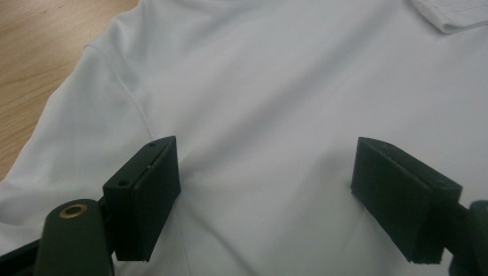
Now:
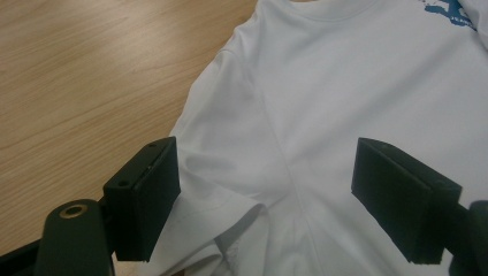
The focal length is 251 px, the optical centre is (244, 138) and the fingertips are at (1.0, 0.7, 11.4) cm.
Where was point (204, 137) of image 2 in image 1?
[55, 163]
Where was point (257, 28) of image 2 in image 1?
[138, 14]
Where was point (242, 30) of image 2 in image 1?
[120, 19]
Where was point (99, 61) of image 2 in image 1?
out of view
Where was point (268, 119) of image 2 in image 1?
[150, 127]
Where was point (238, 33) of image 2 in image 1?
[114, 24]
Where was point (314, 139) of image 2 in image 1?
[213, 144]
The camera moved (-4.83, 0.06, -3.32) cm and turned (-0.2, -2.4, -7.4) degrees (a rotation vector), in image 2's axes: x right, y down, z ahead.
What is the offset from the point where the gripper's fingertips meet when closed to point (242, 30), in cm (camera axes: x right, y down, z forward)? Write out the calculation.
In image 1: (120, 19)
Lens distortion: small
Corrected for the turn = (120, 19) rotated by (0.2, 2.4, 7.4) degrees = (149, 6)
Parallax in x = 149 − 242 = -93 px
Pixels from centre = 149 − 244 = -95 px
Depth = (focal length × move right − pixels from centre × move ahead) / parallax = (251 × (-4.83) − (-95) × (-3.32)) / (-93) = (-1212.33 − 315.4) / (-93) = -1527.73 / (-93) = 16.4 cm
Right of the camera = (x − centre x) × depth / focal length = (242 − 244) × 16.4 / 251 = -0.1 cm
Down from the camera = (y − centre y) × depth / focal length = (30 − 138) × 16.4 / 251 = -7.1 cm
Offset = (right, down, depth) − fingertips = (-0.1, -7.1, 16.4) − (1.0, 0.7, 11.4) = (-1.1, -7.8, 5.0) cm
Would closing now pinch that exact spot? no
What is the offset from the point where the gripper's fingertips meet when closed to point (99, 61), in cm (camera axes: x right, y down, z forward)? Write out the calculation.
In image 1: out of view, so can't triangulate
Depth by eye ≈ 17.5 cm
Right of the camera = (x − centre x) × depth / focal length = (99 − 244) × 17.5 / 251 = -10.1 cm
Down from the camera = (y − centre y) × depth / focal length = (61 − 138) × 17.5 / 251 = -5.4 cm
Offset = (right, down, depth) − fingertips = (-10.1, -5.4, 17.5) − (1.0, 0.7, 11.4) = (-11.1, -6.1, 6.1) cm
Would closing now pinch that exact spot? no
